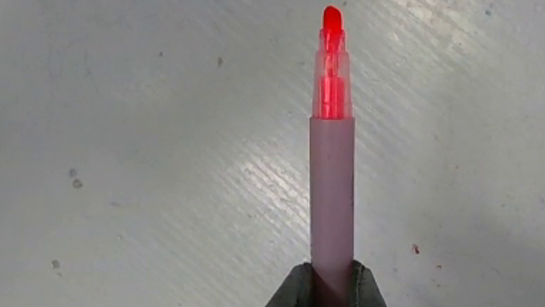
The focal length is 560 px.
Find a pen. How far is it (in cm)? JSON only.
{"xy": [333, 110], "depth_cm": 13.2}
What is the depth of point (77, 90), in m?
0.24
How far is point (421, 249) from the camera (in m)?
0.22
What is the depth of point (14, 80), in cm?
24.5
